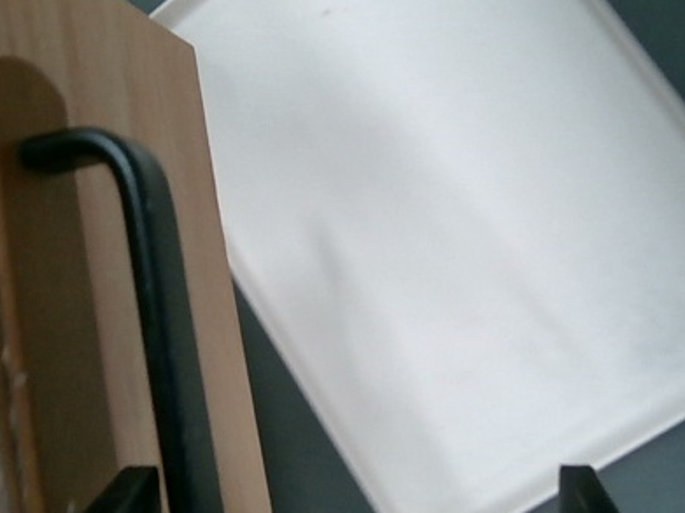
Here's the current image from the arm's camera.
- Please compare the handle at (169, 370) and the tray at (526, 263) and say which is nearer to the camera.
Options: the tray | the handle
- the handle
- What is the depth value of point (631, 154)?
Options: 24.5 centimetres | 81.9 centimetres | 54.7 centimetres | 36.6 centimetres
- 36.6 centimetres
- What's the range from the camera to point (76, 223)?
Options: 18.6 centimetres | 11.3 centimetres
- 18.6 centimetres
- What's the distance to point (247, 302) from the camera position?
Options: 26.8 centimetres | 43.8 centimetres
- 43.8 centimetres
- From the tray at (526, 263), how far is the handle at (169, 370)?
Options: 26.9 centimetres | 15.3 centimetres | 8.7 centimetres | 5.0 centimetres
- 26.9 centimetres
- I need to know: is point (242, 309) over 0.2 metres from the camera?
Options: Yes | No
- Yes
